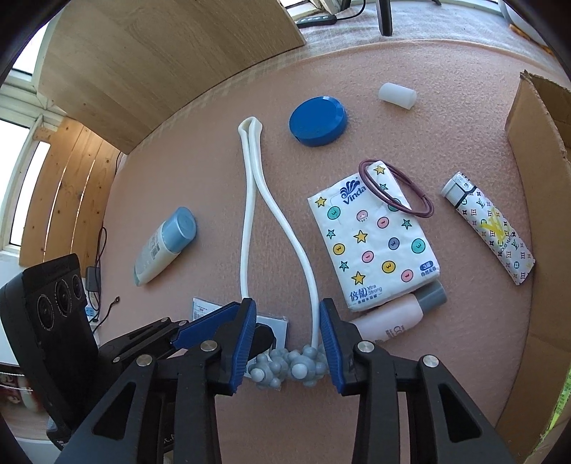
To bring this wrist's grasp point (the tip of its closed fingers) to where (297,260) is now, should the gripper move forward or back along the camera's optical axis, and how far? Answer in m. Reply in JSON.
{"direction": "forward", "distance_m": 0.025}

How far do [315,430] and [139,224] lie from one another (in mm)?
345

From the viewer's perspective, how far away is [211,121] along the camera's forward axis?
0.779 ft

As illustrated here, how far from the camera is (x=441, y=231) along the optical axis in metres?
0.110

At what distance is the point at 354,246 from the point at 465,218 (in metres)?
0.078

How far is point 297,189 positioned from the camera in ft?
0.533

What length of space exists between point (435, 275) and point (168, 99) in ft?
1.411

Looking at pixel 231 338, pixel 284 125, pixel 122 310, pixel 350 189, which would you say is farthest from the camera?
pixel 122 310

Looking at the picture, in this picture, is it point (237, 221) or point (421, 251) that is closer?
point (421, 251)

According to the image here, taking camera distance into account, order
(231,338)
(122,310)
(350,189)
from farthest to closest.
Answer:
(122,310) > (350,189) > (231,338)

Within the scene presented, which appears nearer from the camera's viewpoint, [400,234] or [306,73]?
[400,234]

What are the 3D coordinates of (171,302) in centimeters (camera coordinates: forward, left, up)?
(21.8, 13.0, -6.3)

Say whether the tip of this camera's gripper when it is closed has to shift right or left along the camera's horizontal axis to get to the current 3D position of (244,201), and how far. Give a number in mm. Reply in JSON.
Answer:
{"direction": "left", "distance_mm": 37}

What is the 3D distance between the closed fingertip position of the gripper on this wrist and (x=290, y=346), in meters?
0.038

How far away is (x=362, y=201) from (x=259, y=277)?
96 millimetres

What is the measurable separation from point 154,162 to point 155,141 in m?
0.064

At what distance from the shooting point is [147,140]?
343 millimetres

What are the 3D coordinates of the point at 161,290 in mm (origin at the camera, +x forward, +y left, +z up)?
(232, 152, -53)

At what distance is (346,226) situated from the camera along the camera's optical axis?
0.367 feet

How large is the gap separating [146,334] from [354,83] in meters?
0.254

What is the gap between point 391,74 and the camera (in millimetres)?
136

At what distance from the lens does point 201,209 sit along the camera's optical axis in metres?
0.213

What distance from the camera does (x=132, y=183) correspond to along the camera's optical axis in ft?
1.118

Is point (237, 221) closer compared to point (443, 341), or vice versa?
point (443, 341)

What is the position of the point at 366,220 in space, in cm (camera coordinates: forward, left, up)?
(10.7, -4.0, 1.3)

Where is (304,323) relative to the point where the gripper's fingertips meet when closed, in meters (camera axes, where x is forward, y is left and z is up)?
(0.015, -0.011, -0.016)

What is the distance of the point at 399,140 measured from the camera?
12.9 centimetres
